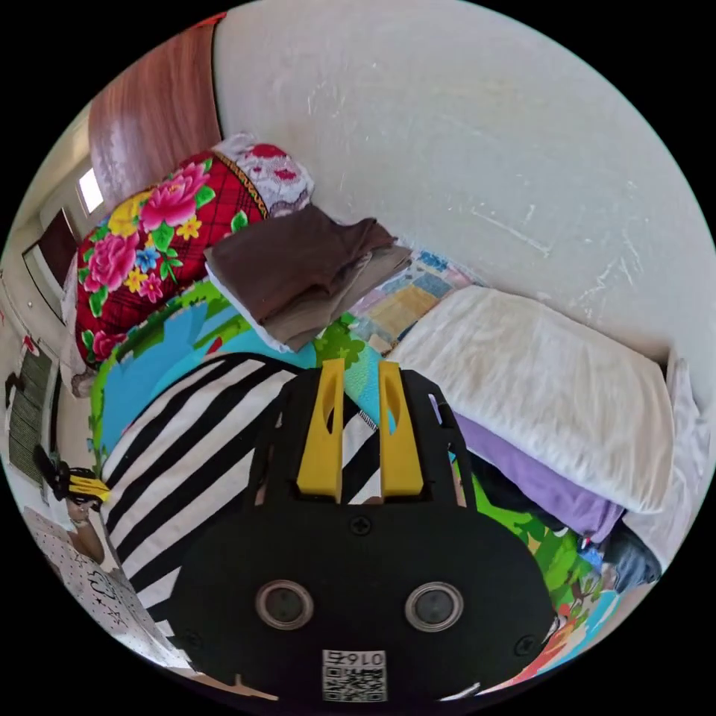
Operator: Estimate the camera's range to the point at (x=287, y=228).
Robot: 47.2 cm
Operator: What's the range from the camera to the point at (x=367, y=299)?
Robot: 44.5 cm
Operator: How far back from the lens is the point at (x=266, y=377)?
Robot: 33.5 cm
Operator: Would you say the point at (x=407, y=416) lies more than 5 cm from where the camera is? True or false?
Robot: true
